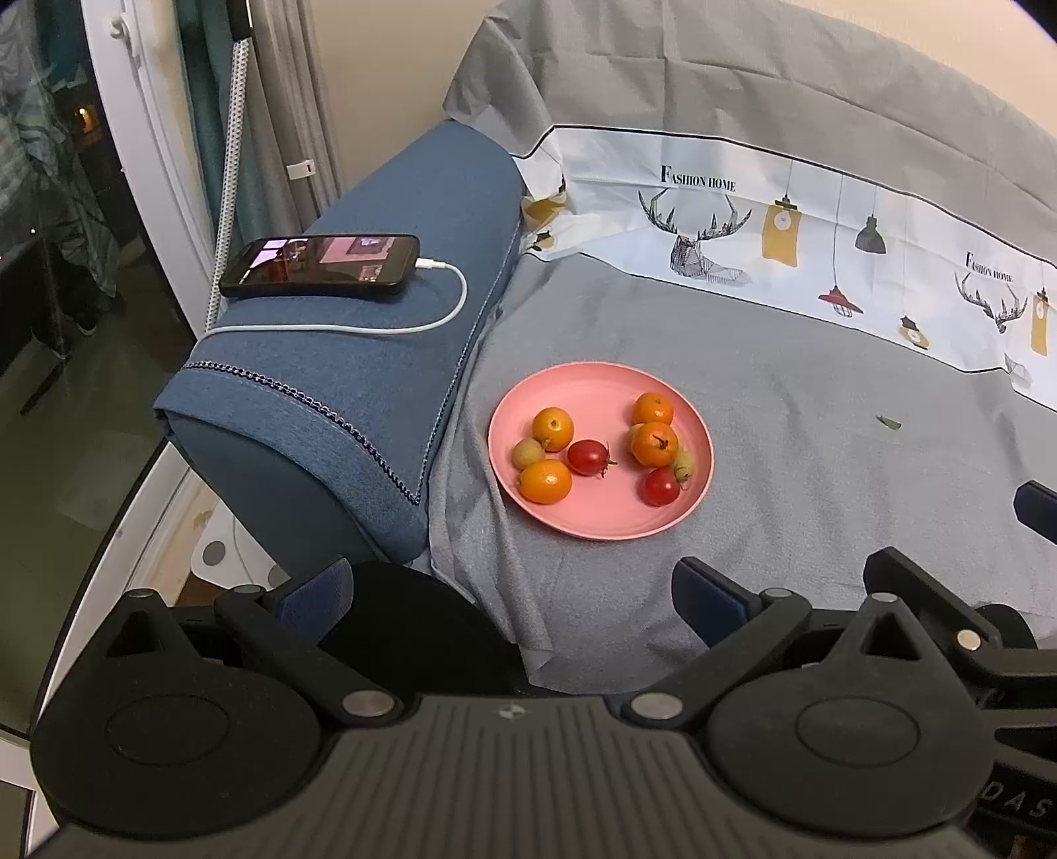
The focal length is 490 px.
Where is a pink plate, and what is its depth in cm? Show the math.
Position in the image: (596, 392)
Opposite edges: (489, 451), (712, 451)
Size in the image = 712 - 489 = 223 px
Actual size ≈ 20.0 cm
Distance = focal length × actual size / size in the image = 490 × 20.0 / 223 = 43.9 cm
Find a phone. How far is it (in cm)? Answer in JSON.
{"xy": [364, 266], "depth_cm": 35.2}
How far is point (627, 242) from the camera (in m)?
0.691
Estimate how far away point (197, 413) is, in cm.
26.8
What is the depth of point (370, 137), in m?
0.917
